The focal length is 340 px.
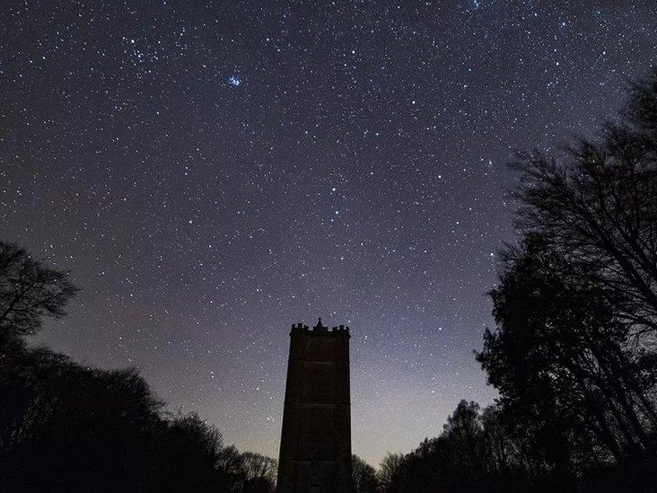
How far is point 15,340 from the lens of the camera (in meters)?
18.3

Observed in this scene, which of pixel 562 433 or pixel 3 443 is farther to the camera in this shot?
pixel 3 443

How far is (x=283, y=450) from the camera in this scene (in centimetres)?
2433

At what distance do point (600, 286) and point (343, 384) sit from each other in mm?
20683

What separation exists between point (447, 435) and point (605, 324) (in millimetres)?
50047

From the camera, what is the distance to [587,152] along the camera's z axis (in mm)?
11245

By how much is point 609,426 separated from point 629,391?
560 centimetres

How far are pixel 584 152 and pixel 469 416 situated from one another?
4908cm

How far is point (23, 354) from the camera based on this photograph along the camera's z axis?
2007 cm

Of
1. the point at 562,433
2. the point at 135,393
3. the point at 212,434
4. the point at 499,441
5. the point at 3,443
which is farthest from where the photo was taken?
the point at 212,434

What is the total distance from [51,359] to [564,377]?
112ft

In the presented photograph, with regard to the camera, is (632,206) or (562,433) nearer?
(632,206)

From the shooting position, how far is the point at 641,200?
1002 centimetres

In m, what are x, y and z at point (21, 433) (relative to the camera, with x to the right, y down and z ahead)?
(-23.03, 14.09, 26.25)

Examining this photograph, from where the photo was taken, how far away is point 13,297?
17582 mm

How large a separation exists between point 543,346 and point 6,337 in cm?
2607

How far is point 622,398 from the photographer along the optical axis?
12628 mm

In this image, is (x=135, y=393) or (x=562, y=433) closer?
(x=562, y=433)

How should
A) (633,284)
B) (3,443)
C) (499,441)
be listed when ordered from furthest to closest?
(499,441)
(3,443)
(633,284)

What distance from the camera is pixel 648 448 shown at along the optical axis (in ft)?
39.4

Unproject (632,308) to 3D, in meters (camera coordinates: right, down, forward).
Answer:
(9.43, 1.91, 10.03)

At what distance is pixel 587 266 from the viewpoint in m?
11.3

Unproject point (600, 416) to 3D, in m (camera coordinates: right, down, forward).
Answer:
(11.40, 7.08, 13.62)
